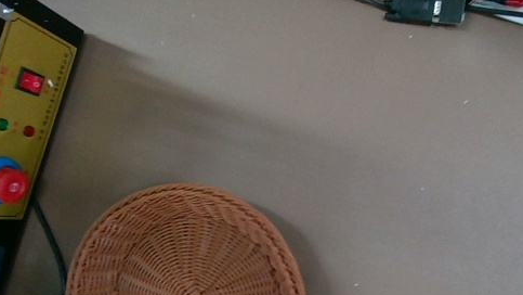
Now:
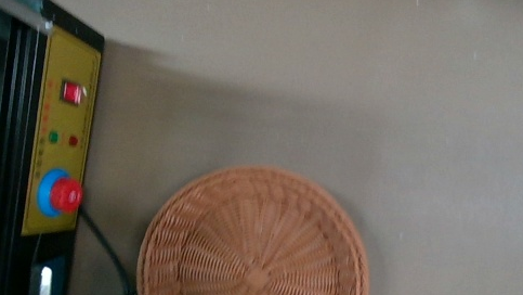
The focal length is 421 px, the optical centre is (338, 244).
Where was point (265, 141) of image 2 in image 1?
[229, 160]
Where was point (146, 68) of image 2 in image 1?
[122, 69]
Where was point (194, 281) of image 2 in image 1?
[131, 294]
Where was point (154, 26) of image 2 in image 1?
[136, 27]
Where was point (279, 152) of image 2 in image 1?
[241, 174]
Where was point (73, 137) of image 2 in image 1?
[29, 127]
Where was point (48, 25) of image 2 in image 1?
[7, 11]
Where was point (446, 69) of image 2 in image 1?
[432, 112]
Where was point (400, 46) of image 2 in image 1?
[385, 80]
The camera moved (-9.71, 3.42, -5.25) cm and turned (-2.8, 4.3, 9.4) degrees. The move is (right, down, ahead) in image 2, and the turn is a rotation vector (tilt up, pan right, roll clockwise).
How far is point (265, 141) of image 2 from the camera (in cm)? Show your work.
Match in image 1: (229, 160)
Lens distortion: small
Without the rotation = (229, 160) rotated by (2.8, -4.3, -9.4) degrees = (179, 158)
Parallax in x = 179 - 265 = -86 px
Pixels from centre = 179 - 338 = -159 px
Depth = (focal length * move right - pixels from centre * move ahead) / parallax = (421 * (-9.71) - (-159) * (-5.25)) / (-86) = (-4087.91 - 834.75) / (-86) = -4922.66 / (-86) = 57.2 cm
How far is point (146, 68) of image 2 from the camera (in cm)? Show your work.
Match in image 1: (122, 69)
Lens distortion: small
Without the rotation = (122, 69) rotated by (2.8, -4.3, -9.4) degrees = (46, 79)
Parallax in x = 46 - 146 = -100 px
Pixels from centre = 46 - 338 = -292 px
Depth = (focal length * move right - pixels from centre * move ahead) / parallax = (421 * (-9.71) - (-292) * (-5.25)) / (-100) = (-4087.91 - 1533) / (-100) = -5620.91 / (-100) = 56.2 cm
